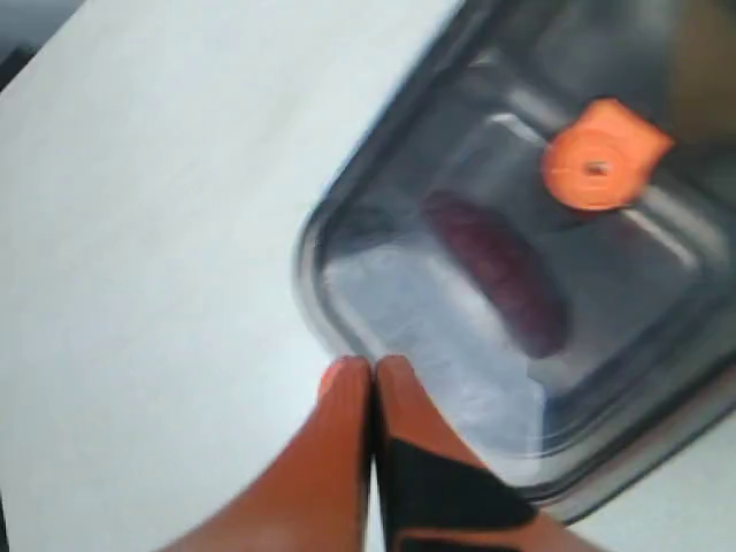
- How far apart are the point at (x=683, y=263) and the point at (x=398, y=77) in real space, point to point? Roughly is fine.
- 18 cm
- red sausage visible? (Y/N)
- Y
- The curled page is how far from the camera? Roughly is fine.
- not in view
